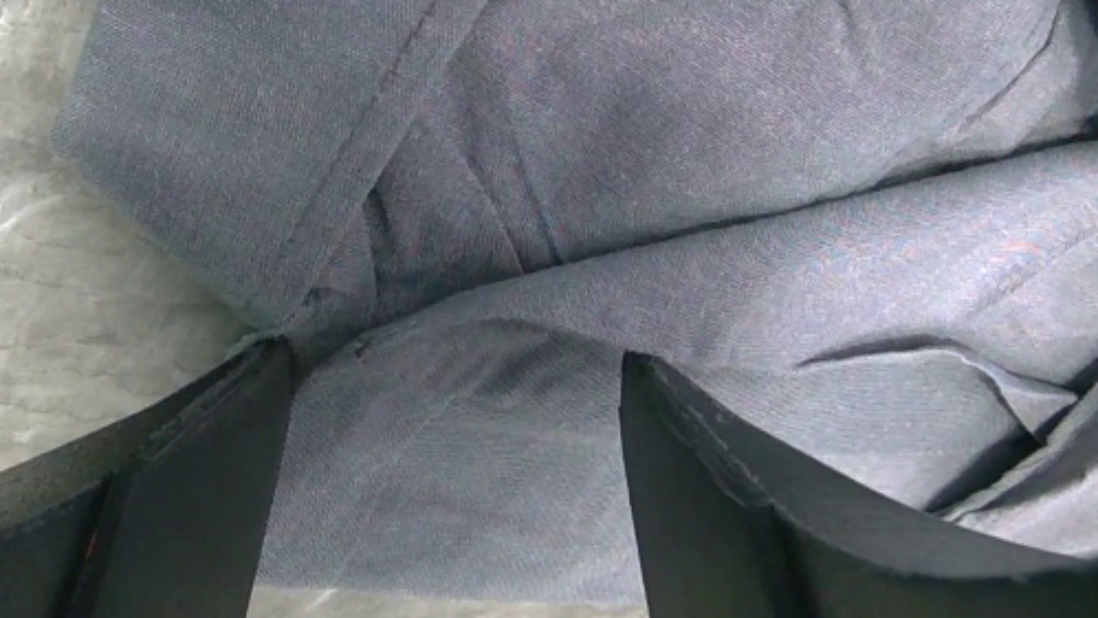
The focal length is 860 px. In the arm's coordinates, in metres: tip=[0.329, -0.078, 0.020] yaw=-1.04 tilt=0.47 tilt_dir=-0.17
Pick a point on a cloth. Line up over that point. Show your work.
Cloth: at (749, 56)
Where the gripper would land: (444, 348)
Error right in the picture: about 0.049 m
Error up in the picture: about 0.051 m
Picture right, in the arm's axes = (cos(yaw), sin(yaw)) = (cos(-1.04), sin(-1.04)) = (0.506, -0.862)
Picture up, in the arm's axes = (-sin(yaw), cos(yaw)) = (0.862, 0.506)
Move = error right * picture right + error up * picture up = 0.049 * (0.506, -0.862) + 0.051 * (0.862, 0.506) = (0.069, -0.016) m
Target = tip + move = (0.329, -0.078) + (0.069, -0.016) = (0.398, -0.094) m
Length of the move = sqrt(0.069^2 + (-0.016)^2) = 0.071 m
Lined up already (within 0.02 m)? 0.071 >= 0.02, so no
